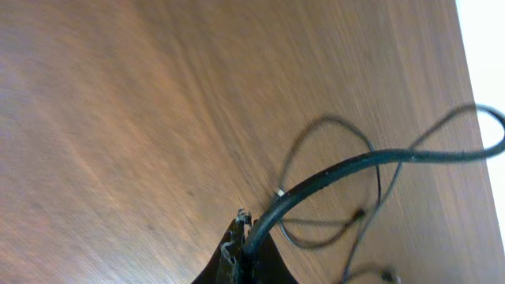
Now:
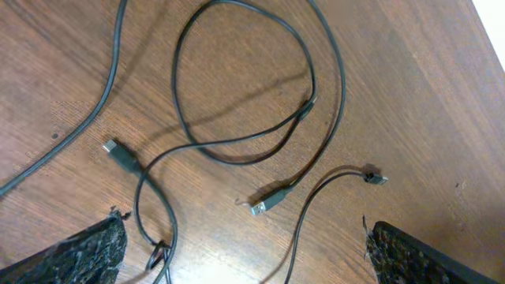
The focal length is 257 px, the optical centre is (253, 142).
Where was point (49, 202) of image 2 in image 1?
[165, 244]
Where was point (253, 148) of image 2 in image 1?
[312, 235]
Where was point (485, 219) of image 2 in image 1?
out of view
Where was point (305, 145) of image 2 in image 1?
[348, 241]
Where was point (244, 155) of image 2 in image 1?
[305, 239]
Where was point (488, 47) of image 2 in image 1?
[489, 193]
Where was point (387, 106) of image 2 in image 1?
[411, 223]
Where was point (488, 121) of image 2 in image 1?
[479, 253]
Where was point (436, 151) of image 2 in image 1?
[437, 269]
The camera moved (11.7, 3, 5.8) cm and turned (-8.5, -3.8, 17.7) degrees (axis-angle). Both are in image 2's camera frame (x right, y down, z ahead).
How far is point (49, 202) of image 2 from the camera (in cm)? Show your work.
Same point in image 1: (165, 244)
Lens distortion: small
With the camera's turn undone = (165, 244) rotated by (8.5, 3.8, -17.7) degrees = (214, 219)
Shift in x = 214 − 49 = 165 px
Pixels from centre = 214 − 253 = -39 px
Depth = (focal length × move right − pixels from centre × move ahead) / shift = (257 × 11.7 − (-39) × 5.8) / 165 = (3006.9 − (-226.2)) / 165 = 3233.1 / 165 = 19.6 cm
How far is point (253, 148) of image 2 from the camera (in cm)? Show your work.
Same point in image 1: (312, 235)
Lens distortion: small
With the camera's turn undone = (312, 235) rotated by (8.5, 3.8, -17.7) degrees = (347, 172)
Shift in x = 347 − 253 = 94 px
Pixels from centre = 347 − 253 = 94 px
Depth = (focal length × move right − pixels from centre × move ahead) / shift = (257 × 11.7 − 94 × 5.8) / 94 = (3006.9 − 545.2) / 94 = 2461.7 / 94 = 26.2 cm
